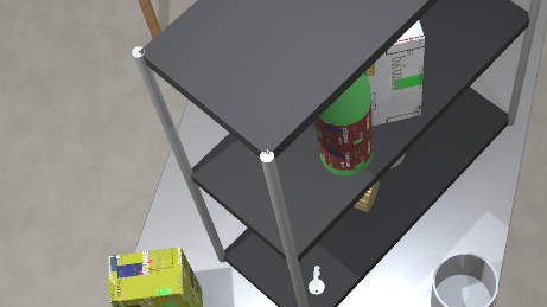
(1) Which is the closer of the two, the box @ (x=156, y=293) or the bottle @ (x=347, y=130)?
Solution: bottle
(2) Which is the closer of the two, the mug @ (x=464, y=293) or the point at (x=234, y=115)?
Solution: point at (x=234, y=115)
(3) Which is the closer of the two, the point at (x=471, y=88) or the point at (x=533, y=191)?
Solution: point at (x=471, y=88)
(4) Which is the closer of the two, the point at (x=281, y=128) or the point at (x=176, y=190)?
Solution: point at (x=281, y=128)
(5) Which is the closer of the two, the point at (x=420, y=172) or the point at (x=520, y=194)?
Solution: point at (x=420, y=172)
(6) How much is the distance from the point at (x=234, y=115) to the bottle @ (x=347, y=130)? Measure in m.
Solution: 0.19
